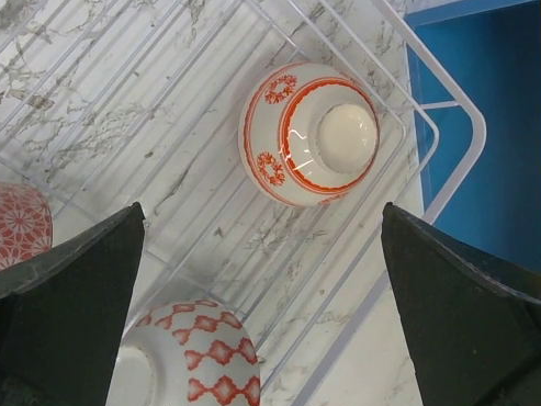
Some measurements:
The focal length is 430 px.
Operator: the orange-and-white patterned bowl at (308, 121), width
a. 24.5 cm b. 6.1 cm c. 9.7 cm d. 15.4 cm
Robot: c
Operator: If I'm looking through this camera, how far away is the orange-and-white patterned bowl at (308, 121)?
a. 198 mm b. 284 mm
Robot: b
